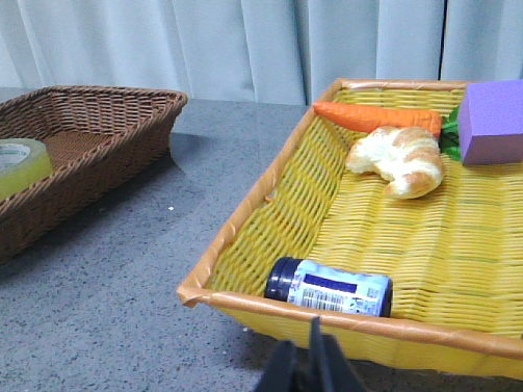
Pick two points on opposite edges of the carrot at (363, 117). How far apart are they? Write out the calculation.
True size ≈ 13.1 cm
Edges: (316, 114), (441, 124)
Size in the image = sqrt((441 - 316)^2 + (124 - 114)^2) = 125 px
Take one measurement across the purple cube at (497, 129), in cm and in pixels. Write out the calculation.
True size ≈ 8.1 cm
Edges: (495, 81), (500, 164)
Size in the image = sqrt((500 - 495)^2 + (164 - 81)^2) = 83 px
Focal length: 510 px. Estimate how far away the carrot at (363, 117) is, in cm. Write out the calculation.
Distance from the camera = focal length * true size / size in the image = 510 * 13.1 / 125 = 53.4 cm
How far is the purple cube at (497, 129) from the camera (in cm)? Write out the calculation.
Distance from the camera = focal length * true size / size in the image = 510 * 8.1 / 83 = 49.8 cm
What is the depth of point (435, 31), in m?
0.667
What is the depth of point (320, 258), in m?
0.428
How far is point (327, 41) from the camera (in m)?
0.724
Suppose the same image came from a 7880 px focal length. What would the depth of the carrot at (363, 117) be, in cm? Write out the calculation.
Distance from the camera = focal length * true size / size in the image = 7880 * 13.1 / 125 = 825.8 cm
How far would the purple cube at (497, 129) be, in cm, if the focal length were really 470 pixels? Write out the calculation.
Distance from the camera = focal length * true size / size in the image = 470 * 8.1 / 83 = 45.9 cm
